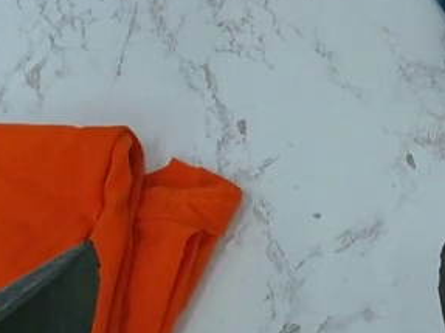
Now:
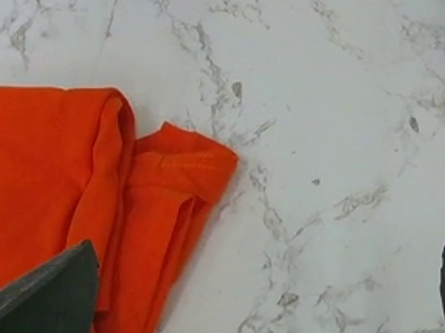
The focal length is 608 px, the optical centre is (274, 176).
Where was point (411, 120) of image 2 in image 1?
[408, 156]
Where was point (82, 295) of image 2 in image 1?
on the gripper
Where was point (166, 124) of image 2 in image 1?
[174, 160]
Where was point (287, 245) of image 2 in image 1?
[289, 277]
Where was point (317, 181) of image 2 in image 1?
[318, 215]
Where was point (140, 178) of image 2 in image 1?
[149, 212]
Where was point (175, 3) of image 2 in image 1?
[183, 44]
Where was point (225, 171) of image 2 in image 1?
[230, 205]
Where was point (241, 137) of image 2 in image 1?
[245, 172]
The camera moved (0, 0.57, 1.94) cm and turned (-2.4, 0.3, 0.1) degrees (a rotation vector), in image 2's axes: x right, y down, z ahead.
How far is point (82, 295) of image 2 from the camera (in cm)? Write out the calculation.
In image 1: it moves with the camera, so can't triangulate
Estimated depth ≈ 13.9 cm
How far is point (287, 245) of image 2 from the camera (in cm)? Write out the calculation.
In image 1: (289, 277)
Lens distortion: small
Corrected for the turn = (289, 277) rotated by (2.4, -0.3, -0.1) degrees = (286, 251)
Shift in y = 251 − 245 = 6 px, too small to triangulate
Estimated depth ≈ 38.2 cm
